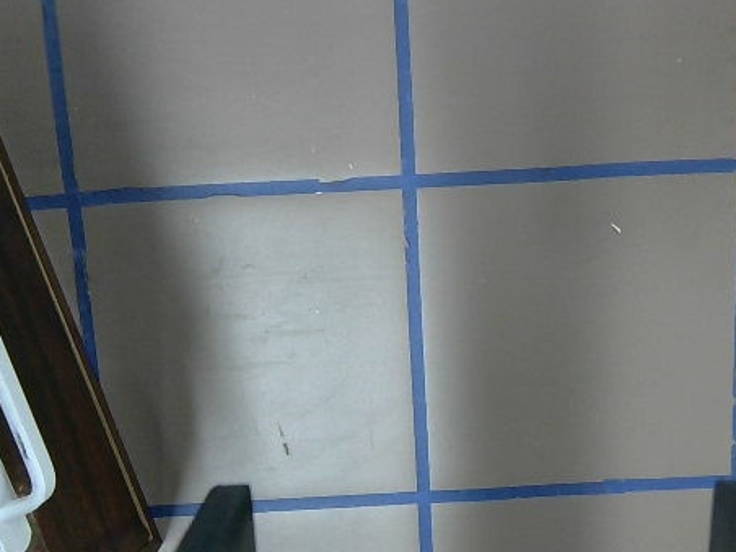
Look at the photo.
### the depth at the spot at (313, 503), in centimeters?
About 57.2 centimeters from the camera.

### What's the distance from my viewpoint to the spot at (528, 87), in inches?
Estimated at 20.6 inches.

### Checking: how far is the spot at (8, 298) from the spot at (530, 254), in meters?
Just about 0.344 meters.

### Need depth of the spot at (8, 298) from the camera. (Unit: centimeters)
Looks like 49.5 centimeters.

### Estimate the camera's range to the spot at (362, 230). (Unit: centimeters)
Close to 54.4 centimeters.

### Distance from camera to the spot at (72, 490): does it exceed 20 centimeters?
yes

